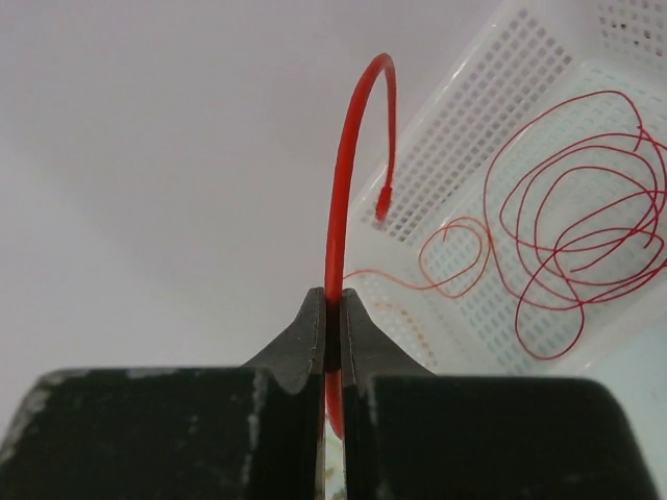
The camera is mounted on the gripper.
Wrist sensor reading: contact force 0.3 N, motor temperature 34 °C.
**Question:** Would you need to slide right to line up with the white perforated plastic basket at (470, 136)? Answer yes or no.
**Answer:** Yes

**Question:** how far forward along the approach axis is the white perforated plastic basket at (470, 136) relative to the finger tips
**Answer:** 11.0 in

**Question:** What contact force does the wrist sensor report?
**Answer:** The wrist sensor reports a contact force of 0.3 N.

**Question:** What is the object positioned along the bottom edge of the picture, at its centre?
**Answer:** It is a black two-fingered gripper.

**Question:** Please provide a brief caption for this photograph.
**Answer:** Gripper holding a red cable

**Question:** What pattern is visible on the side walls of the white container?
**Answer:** Rows of small holes

